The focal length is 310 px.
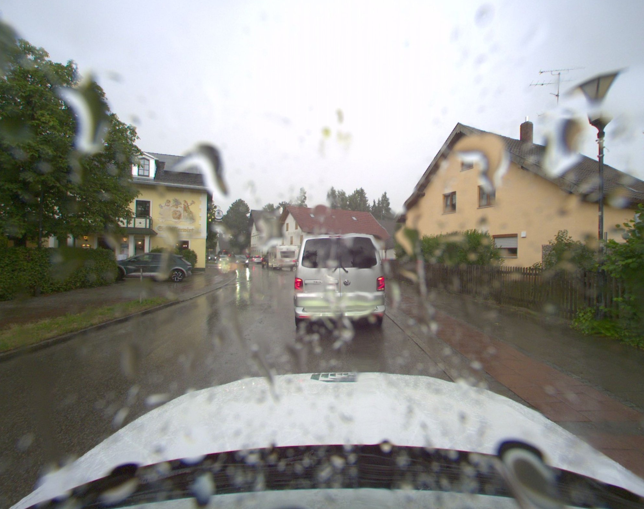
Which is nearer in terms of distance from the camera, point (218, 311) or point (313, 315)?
point (313, 315)

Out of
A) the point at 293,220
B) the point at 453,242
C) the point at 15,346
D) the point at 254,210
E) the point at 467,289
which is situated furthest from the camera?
the point at 254,210

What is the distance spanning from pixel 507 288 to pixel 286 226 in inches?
1851

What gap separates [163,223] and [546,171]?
81.8 ft

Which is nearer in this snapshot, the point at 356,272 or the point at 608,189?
the point at 356,272

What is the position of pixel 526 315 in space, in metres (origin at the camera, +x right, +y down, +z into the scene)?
(4.73, 1.39, 7.08)

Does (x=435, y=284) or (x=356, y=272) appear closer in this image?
(x=356, y=272)

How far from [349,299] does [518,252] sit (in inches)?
471

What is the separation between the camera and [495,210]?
15.4 m

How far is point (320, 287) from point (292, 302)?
23.6 inches

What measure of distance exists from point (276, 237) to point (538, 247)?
48.2 m

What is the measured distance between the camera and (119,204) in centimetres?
1225

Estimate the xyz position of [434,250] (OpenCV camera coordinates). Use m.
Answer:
(4.64, -0.18, 12.73)

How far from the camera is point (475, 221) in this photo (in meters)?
16.5

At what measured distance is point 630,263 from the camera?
456 cm

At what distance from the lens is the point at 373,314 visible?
19.5 ft

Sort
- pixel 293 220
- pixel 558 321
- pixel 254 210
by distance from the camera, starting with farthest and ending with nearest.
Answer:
pixel 254 210 → pixel 293 220 → pixel 558 321

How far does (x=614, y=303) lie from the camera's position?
16.5 ft

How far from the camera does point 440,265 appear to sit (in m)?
12.0

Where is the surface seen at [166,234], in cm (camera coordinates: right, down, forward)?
(-1217, -154, 2499)

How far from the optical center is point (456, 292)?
10.6m

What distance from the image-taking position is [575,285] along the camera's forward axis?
599 centimetres

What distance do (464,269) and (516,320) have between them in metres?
3.87
